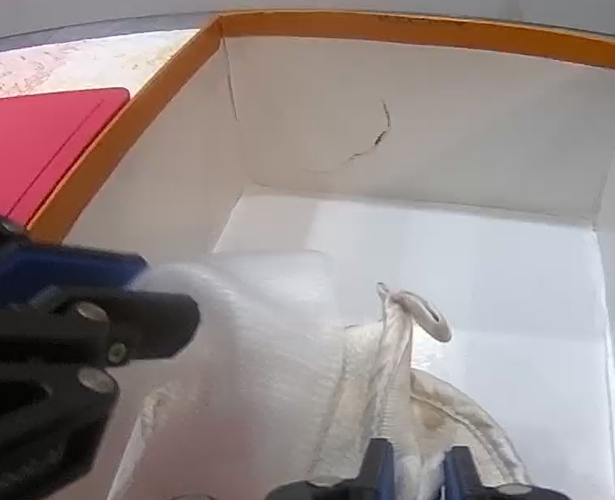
distance camera to pixel column 507, row 281: 11.2 inches
pixel column 605, row 57 depth from viewpoint: 9.7 inches
pixel column 586, row 258 depth estimate: 11.4 inches
pixel column 219, row 213 range from camera: 12.8 inches
pixel column 486, row 98 camera range: 10.9 inches
